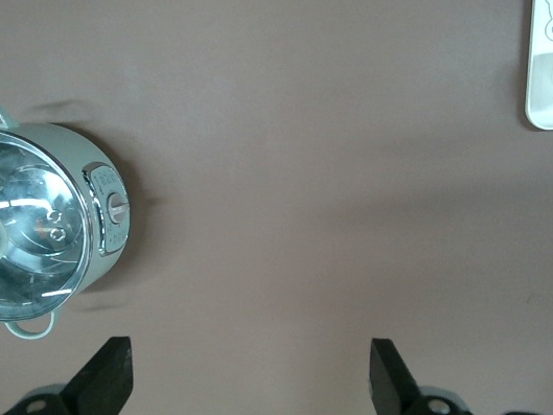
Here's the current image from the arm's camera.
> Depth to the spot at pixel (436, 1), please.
53.8 centimetres
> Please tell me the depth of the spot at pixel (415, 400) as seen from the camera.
11.1 centimetres
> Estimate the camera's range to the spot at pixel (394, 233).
60.5 centimetres
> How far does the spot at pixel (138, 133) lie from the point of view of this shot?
58.7 centimetres
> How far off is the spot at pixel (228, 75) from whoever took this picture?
56.7 centimetres
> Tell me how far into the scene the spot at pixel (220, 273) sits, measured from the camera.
62.7 centimetres
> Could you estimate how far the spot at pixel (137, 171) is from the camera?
59.9 centimetres
